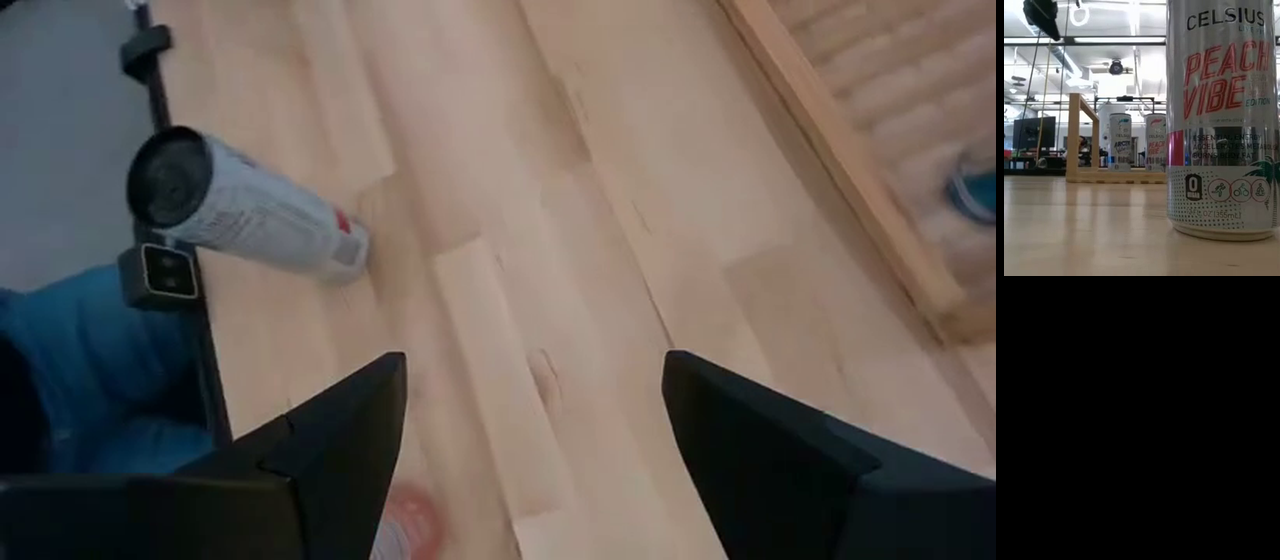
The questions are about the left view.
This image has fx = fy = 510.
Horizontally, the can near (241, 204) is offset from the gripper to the left.
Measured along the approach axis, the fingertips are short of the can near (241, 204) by 16.6 cm.
